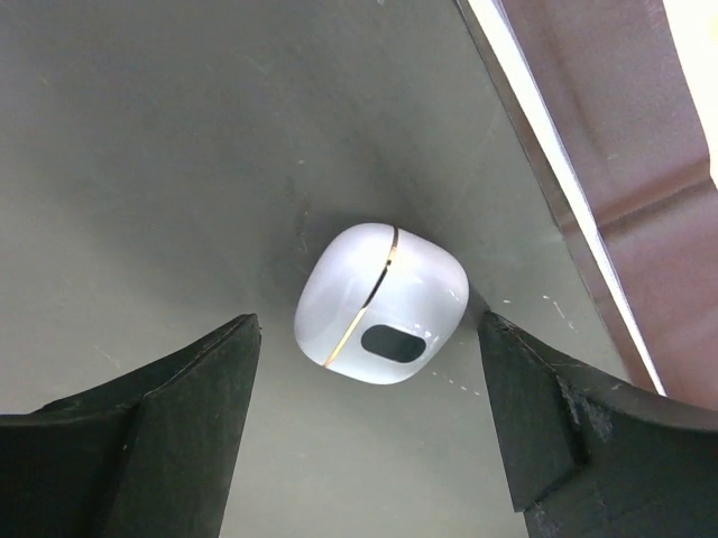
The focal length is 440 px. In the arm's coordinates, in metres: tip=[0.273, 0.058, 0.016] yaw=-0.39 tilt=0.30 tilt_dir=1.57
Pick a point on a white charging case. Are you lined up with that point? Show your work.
White charging case: pixel (385, 296)
Spot straight below the gripper: (367, 326)
Error right in the image ≈ 0.007 m
Error up in the image ≈ 0.027 m
Image right, in the arm's axes = (cos(yaw), sin(yaw)) = (cos(-0.39), sin(-0.39)) = (0.925, -0.380)
Image up, in the arm's axes = (-sin(yaw), cos(yaw)) = (0.380, 0.925)
Move = error right × image right + error up × image up = 0.007 × (0.925, -0.380) + 0.027 × (0.380, 0.925) = (0.017, 0.022) m
Target = tip + move = (0.273, 0.058) + (0.017, 0.022) = (0.290, 0.080) m
Distance to move = √(0.017² + 0.022²) = 0.028 m
Lined up (within 0.02 m)? 0.028 ≥ 0.02, so no
